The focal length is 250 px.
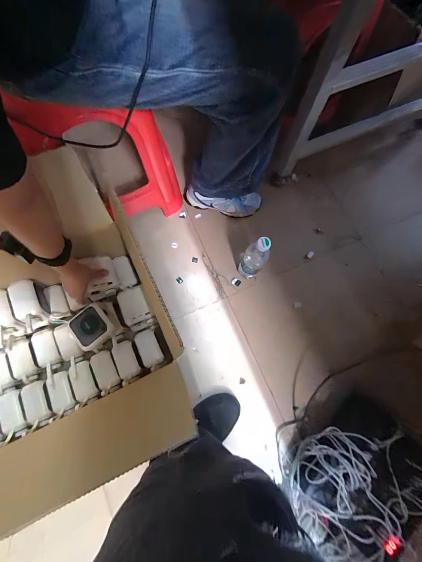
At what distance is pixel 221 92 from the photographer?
0.413 meters

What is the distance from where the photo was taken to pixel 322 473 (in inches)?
23.43

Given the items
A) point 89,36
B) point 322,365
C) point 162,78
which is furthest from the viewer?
point 322,365

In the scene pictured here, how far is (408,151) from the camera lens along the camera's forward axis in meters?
1.120

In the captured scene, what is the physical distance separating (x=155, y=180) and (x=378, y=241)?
1067 millimetres

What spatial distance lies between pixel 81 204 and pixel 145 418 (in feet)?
1.499

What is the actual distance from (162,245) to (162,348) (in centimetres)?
33.7

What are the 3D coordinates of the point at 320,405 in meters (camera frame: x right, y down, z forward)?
(0.335, 0.382, 0.779)

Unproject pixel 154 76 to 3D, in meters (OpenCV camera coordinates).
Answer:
(-0.081, -0.295, 0.366)

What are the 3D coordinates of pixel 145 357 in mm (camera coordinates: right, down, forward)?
(-168, 196, 651)

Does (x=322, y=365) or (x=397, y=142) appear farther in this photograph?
(x=397, y=142)

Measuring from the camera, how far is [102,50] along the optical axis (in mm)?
334

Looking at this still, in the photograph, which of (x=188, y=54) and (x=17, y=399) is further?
(x=17, y=399)

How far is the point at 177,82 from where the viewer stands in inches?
15.11

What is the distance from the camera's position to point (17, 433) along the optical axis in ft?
1.930

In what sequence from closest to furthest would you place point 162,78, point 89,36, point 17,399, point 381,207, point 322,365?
1. point 89,36
2. point 162,78
3. point 17,399
4. point 322,365
5. point 381,207

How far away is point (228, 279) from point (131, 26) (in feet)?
1.970

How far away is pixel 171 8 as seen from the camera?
0.332m

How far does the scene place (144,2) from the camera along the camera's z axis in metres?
0.324

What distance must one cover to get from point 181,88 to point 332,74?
1.214 ft

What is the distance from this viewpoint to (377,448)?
1.981 feet

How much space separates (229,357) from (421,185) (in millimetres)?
1106
